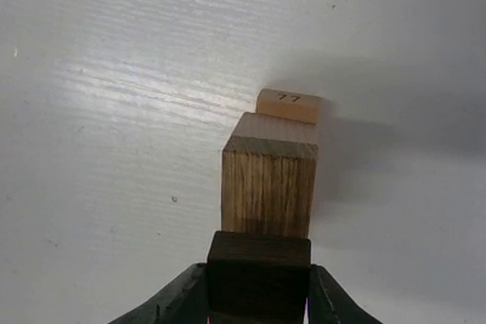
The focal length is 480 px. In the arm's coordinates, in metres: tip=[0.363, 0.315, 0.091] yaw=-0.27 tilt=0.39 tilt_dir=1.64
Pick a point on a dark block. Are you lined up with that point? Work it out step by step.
Dark block: pixel (258, 273)
Where the gripper would land: (257, 276)
Offset right in the picture ~ 0.002 m
Offset up in the picture ~ 0.006 m
Picture right, in the arm's axes = (cos(yaw), sin(yaw)) = (cos(-0.27), sin(-0.27)) = (0.964, -0.267)
Picture up, in the arm's axes = (-sin(yaw), cos(yaw)) = (0.267, 0.964)
Move = offset right * picture right + offset up * picture up = 0.002 * (0.964, -0.267) + 0.006 * (0.267, 0.964) = (0.004, 0.005) m
Target = tip + move = (0.363, 0.315) + (0.004, 0.005) = (0.367, 0.320) m
Length of the move = sqrt(0.004**2 + 0.005**2) = 0.006 m
Lined up (within 0.02 m)? 0.006 < 0.02, so yes
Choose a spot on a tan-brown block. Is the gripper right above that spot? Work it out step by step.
Tan-brown block: pixel (273, 103)
Where the gripper would land: (257, 276)
Offset right in the picture ~ -0.004 m
Offset up in the picture ~ 0.037 m
Picture right, in the arm's axes = (cos(yaw), sin(yaw)) = (cos(-0.27), sin(-0.27)) = (0.964, -0.267)
Picture up, in the arm's axes = (-sin(yaw), cos(yaw)) = (0.267, 0.964)
Move = offset right * picture right + offset up * picture up = -0.004 * (0.964, -0.267) + 0.037 * (0.267, 0.964) = (0.006, 0.037) m
Target = tip + move = (0.363, 0.315) + (0.006, 0.037) = (0.369, 0.352) m
Length of the move = sqrt(0.006**2 + 0.037**2) = 0.037 m
Lined up (within 0.02 m)? 0.037 >= 0.02, so no
